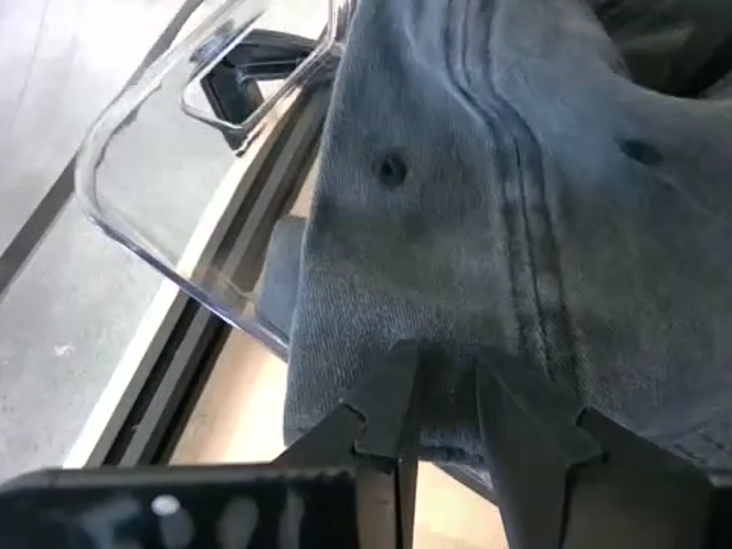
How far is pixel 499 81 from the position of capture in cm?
10.7

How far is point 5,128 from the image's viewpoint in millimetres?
1591

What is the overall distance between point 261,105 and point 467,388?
0.218 m

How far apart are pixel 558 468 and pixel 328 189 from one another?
0.075m

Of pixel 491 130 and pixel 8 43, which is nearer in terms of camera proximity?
pixel 491 130

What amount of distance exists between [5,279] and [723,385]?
157.7cm

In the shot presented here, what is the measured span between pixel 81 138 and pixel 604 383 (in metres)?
1.728

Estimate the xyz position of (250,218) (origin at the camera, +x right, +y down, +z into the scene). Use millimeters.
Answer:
(-53, -26, 237)

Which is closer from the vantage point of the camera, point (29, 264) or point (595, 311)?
point (595, 311)

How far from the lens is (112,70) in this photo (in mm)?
1636

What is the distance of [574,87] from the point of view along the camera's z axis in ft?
0.337

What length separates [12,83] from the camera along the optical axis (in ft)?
5.525

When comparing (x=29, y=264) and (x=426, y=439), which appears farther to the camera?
(x=29, y=264)

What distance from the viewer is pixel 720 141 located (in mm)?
96

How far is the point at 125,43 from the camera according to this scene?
66.53 inches

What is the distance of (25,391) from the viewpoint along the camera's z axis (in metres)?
1.172

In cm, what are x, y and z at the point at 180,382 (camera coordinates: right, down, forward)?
(-7.5, 4.4, 20.7)
